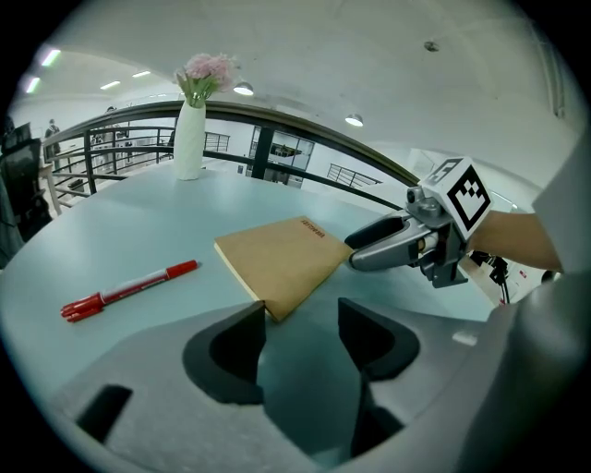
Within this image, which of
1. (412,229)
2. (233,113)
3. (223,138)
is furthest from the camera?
(223,138)

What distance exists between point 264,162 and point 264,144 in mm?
81

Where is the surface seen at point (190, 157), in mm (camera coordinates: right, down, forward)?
(-277, -198, 284)

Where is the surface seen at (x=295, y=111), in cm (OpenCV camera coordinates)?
(-11.0, -504.2, 468.8)

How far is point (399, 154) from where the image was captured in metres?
3.241

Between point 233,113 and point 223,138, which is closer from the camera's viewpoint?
point 233,113

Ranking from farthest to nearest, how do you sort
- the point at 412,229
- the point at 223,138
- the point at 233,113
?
the point at 223,138 > the point at 233,113 > the point at 412,229

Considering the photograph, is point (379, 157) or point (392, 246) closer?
point (392, 246)

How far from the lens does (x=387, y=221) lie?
0.687 feet

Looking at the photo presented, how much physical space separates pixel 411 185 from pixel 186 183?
990 millimetres

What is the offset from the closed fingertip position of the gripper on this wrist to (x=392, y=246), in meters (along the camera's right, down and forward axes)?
(0.105, -0.040, 0.041)

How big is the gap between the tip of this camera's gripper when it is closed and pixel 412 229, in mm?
150

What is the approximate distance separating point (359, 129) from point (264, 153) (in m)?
5.864

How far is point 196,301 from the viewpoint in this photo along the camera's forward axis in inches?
3.87

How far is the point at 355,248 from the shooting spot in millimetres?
234

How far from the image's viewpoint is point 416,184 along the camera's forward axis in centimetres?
63.2

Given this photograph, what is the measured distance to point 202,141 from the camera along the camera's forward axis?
28.0 cm

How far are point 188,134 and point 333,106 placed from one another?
5.920m

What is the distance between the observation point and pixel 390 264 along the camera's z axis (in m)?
0.156

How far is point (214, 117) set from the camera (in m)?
0.425

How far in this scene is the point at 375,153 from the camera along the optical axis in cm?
53.9

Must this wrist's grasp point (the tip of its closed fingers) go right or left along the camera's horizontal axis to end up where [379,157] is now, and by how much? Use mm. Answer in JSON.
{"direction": "right", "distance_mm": 360}

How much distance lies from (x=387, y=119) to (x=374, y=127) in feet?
2.127

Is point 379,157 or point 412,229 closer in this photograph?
point 412,229

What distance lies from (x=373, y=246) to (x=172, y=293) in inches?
8.75

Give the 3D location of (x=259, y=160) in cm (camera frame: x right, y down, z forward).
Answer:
(-18.3, -35.2, 61.1)
